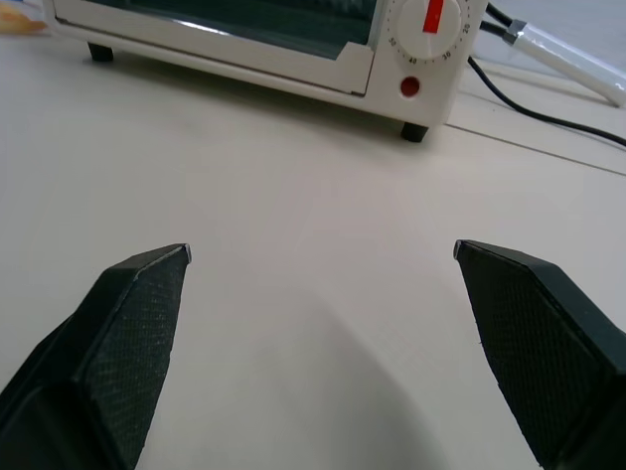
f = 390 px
Comparing how far the point at (563, 379) and the red pointer at (430, 14) are from the camera, the nearer is the point at (563, 379).
The vector from the point at (378, 50) to the red pointer at (430, 14) has a length of 0.036 meters.
The image puts the point at (378, 50) at a depth of 0.247 meters.
As far as I can tell, the point at (543, 141) is 0.312 meters from the camera.
